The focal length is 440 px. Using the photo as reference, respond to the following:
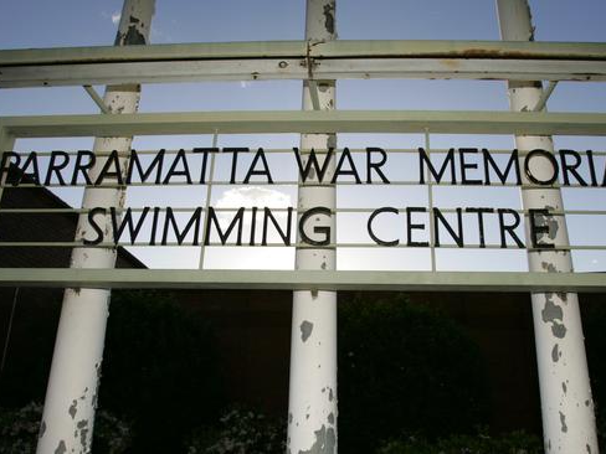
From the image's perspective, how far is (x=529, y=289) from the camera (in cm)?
306

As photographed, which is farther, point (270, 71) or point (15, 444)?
point (15, 444)

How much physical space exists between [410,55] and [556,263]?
1915mm

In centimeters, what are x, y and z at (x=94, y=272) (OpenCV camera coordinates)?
(-150, 33, 335)

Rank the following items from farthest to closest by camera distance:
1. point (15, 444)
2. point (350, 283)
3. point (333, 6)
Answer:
1. point (15, 444)
2. point (333, 6)
3. point (350, 283)

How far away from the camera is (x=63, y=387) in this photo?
3.52 metres

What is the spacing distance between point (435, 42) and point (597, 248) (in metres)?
1.91

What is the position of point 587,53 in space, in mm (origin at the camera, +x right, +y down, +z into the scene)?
(2104, -1280, 3124)

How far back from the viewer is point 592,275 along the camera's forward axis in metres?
2.91

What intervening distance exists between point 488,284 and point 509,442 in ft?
11.8

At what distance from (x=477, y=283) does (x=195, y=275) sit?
1969mm

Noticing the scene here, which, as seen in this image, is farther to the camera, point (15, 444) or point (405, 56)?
point (15, 444)

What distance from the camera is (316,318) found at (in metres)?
3.29

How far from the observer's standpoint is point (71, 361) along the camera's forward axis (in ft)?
11.7

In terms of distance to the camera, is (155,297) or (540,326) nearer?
(540,326)

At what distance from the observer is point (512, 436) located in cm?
559

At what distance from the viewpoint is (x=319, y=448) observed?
309 cm

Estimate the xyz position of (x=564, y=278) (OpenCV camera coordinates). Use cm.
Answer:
(181, 36, 294)

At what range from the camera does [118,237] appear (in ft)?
11.7

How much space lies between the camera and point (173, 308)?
8690mm

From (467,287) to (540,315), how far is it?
687mm

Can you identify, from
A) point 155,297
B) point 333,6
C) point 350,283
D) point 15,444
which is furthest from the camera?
point 155,297

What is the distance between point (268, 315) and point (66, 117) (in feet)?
28.9
